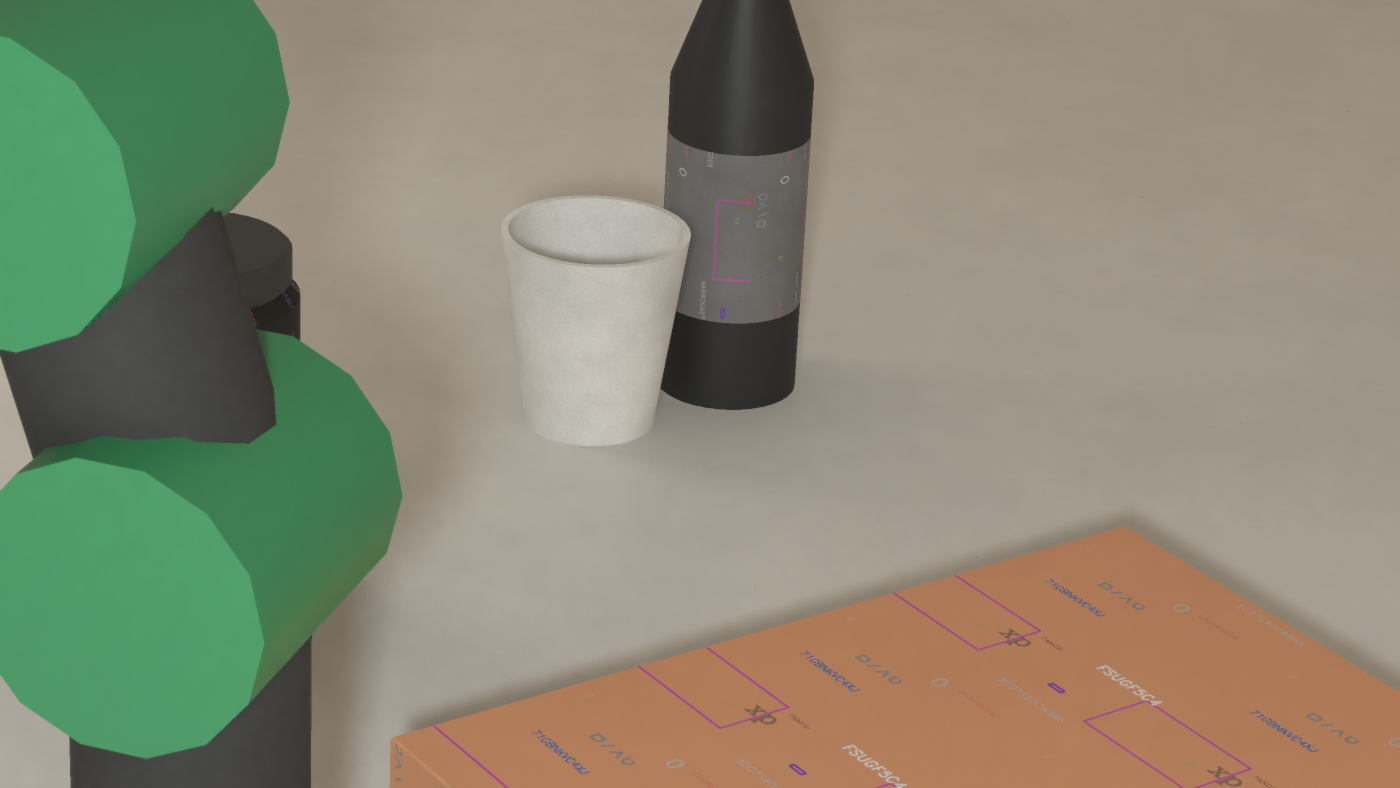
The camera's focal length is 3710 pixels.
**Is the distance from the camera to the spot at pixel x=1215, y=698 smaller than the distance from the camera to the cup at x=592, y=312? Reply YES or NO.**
YES

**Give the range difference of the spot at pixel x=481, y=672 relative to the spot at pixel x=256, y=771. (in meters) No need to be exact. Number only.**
0.3

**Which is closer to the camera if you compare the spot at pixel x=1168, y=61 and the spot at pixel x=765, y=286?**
spot at pixel x=765, y=286

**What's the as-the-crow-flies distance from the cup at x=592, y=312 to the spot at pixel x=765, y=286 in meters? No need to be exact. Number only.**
0.1

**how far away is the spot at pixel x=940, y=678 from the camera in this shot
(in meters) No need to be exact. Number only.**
1.2

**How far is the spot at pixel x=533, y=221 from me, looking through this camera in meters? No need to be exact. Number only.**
1.5

